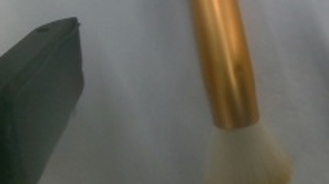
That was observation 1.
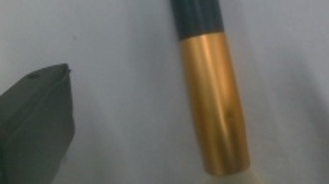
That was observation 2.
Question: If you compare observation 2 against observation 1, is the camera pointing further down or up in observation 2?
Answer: up

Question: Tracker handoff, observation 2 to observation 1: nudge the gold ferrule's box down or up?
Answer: up

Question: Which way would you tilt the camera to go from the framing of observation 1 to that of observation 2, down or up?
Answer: up

